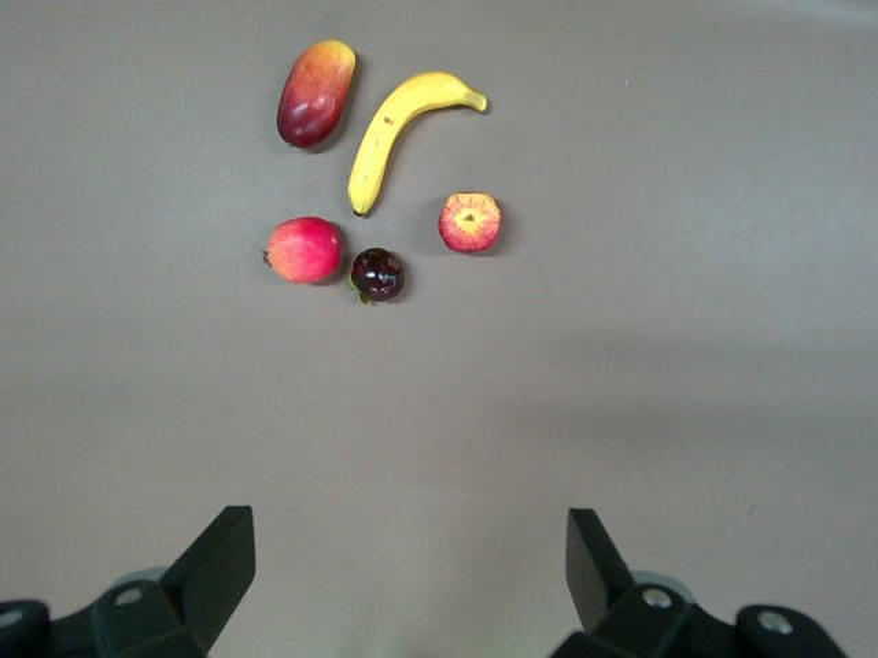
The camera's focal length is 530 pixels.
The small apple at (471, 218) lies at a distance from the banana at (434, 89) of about 0.15 m.
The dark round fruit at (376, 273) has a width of 0.06 m.
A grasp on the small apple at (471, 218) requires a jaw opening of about 0.07 m.
